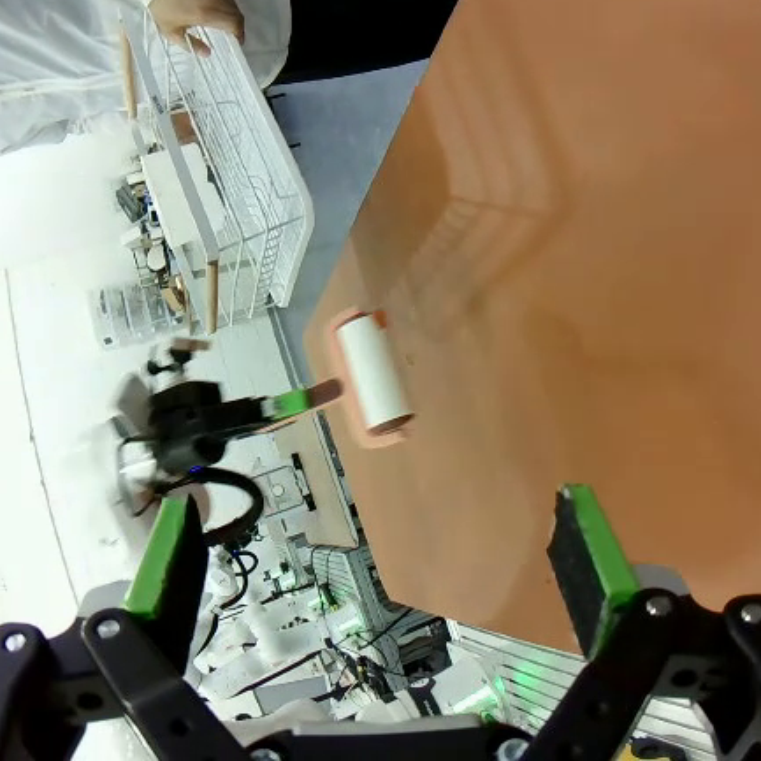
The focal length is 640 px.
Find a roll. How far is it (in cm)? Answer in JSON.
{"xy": [384, 408], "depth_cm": 59.1}
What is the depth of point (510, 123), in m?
0.509
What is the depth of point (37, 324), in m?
4.633
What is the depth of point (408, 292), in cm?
83.2
